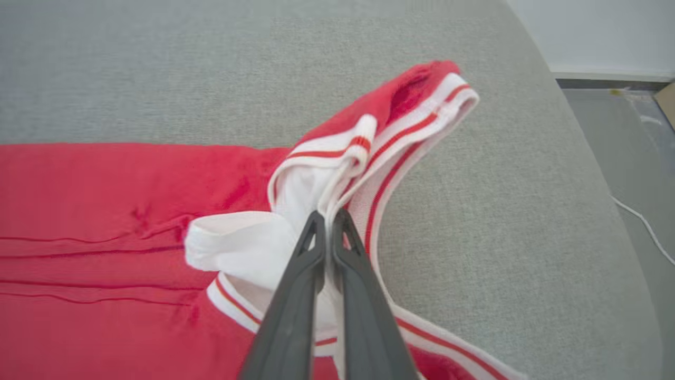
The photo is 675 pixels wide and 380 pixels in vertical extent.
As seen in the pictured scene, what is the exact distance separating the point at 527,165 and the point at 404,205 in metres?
0.118

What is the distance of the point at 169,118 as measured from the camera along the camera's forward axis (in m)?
0.197

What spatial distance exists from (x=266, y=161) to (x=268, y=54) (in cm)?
11.1

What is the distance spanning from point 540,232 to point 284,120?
0.720 feet

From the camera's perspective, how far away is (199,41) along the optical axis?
0.747 ft

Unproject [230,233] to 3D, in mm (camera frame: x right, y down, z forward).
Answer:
(-56, 13, 135)

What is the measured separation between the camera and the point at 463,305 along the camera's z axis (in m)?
0.177

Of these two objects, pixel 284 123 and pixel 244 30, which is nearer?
pixel 284 123

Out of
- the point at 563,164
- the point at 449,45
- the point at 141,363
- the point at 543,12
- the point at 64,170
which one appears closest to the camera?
the point at 141,363

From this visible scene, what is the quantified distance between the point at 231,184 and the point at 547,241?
24.2 centimetres

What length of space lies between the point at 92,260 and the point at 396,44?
301mm

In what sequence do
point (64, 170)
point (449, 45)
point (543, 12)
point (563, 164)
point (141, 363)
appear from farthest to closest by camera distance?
point (543, 12)
point (449, 45)
point (563, 164)
point (64, 170)
point (141, 363)

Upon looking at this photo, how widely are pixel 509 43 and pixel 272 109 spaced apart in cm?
26.6

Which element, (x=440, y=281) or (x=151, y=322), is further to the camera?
(x=440, y=281)

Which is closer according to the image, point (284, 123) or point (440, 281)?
point (440, 281)

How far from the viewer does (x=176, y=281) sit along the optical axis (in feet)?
0.519

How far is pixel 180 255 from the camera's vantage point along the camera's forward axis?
16.2 cm

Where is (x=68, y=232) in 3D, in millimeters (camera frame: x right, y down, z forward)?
(-175, 15, 160)

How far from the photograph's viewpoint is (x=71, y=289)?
152mm

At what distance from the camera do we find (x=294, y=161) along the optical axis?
0.124m

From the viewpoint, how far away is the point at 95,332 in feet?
0.474

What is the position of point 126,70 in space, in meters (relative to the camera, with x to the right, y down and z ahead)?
(-0.179, -0.118, 0.211)

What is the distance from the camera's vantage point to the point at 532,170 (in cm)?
21.4
